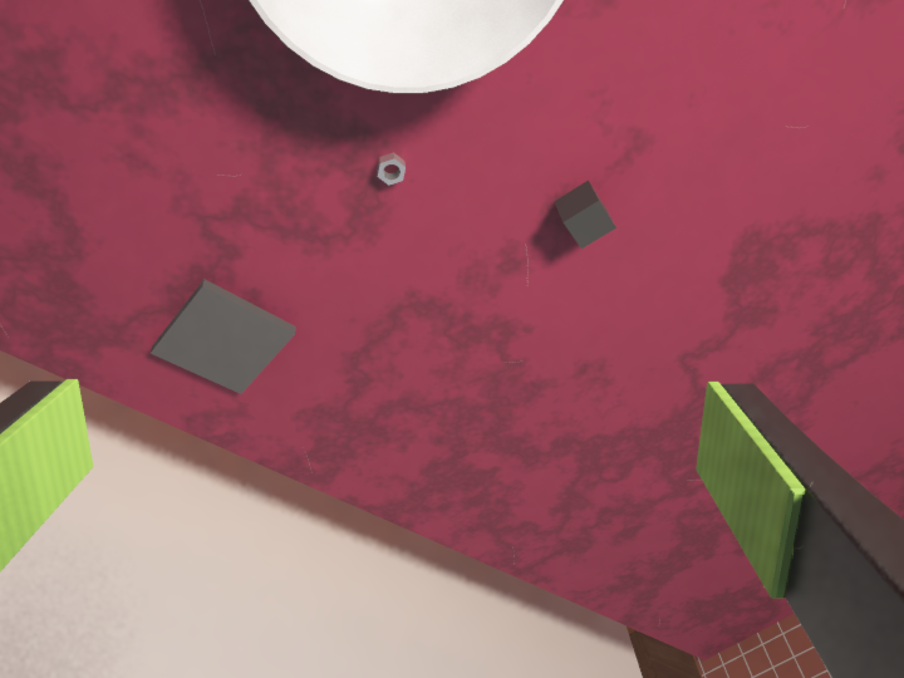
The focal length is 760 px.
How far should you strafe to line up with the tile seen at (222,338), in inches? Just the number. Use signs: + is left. 6.1
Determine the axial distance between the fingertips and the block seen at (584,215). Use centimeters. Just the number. 37.4
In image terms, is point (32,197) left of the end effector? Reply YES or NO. YES
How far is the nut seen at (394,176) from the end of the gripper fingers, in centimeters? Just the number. 37.2
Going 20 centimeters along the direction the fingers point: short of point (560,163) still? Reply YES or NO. YES
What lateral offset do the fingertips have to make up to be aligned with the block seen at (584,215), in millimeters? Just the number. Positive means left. -93
